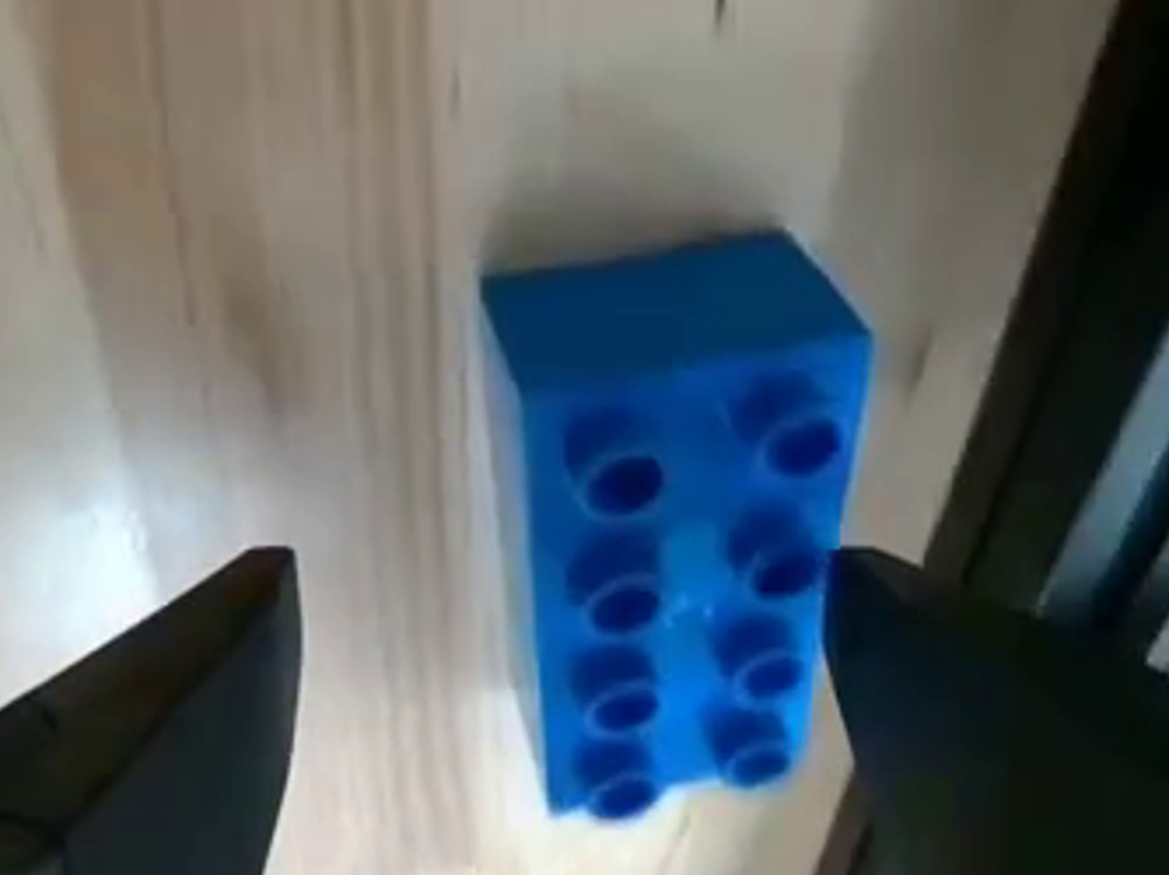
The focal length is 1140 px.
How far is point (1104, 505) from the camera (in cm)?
12.4
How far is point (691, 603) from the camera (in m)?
0.113
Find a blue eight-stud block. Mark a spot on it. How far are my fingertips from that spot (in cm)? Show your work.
Where the fingertips would meet: at (581, 590), depth ≈ 10.9 cm
Blue eight-stud block: at (677, 516), depth ≈ 10.6 cm
Forward = object depth - fingertip depth = 10.6 - 10.9 = -0.3 cm
Right of the fingertips ≈ 0.9 cm
Down from the fingertips ≈ -0.7 cm
Straight-line distance = √(forward² + right² + down²) = √((-0.3)² + 0.9² + (-0.7)²) = 1.2 cm
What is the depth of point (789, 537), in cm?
11.0
